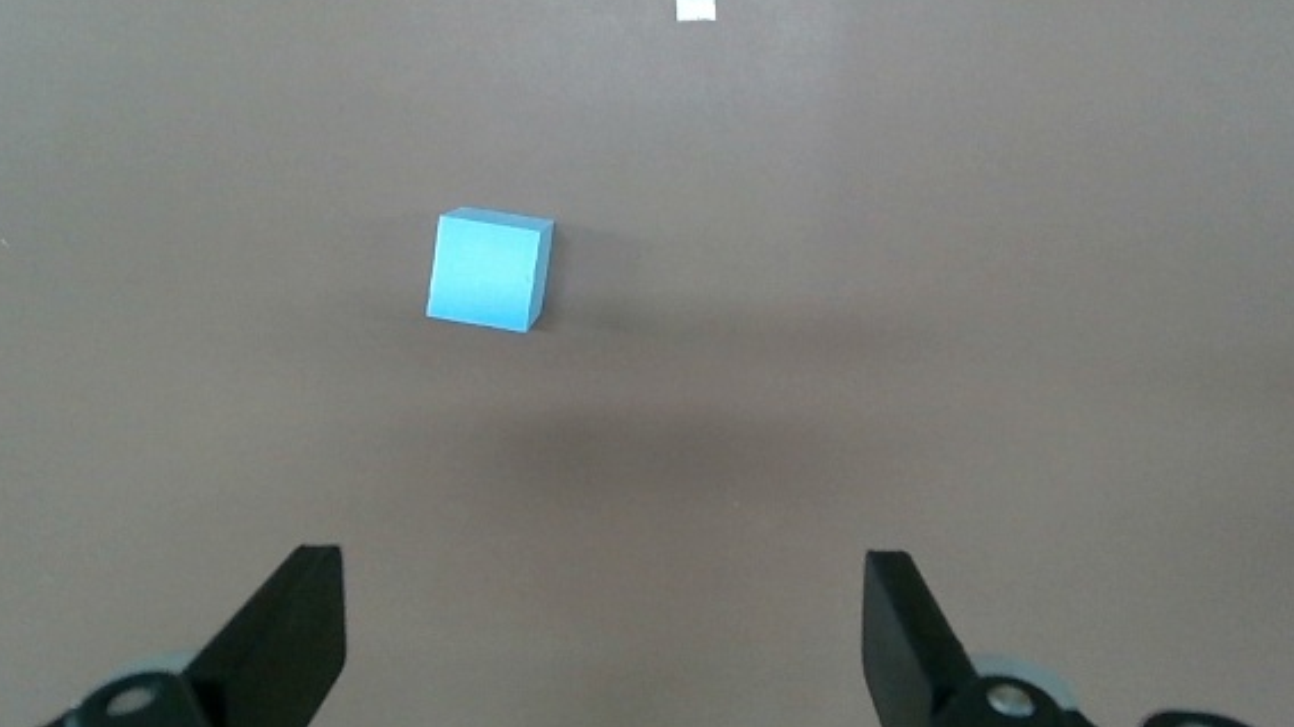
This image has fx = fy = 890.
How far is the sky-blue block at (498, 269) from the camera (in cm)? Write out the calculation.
Physical size ≈ 6.6 cm
Edges: (432, 260), (545, 276)
Size in pixels = √((545 − 432)² + (276 − 260)²) = 114 px
Depth = focal length × physical size ÷ size in pixels = 890 × 6.6 ÷ 114 = 51.5 cm
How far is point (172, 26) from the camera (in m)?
0.550
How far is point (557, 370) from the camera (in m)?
0.582
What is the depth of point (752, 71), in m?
0.552
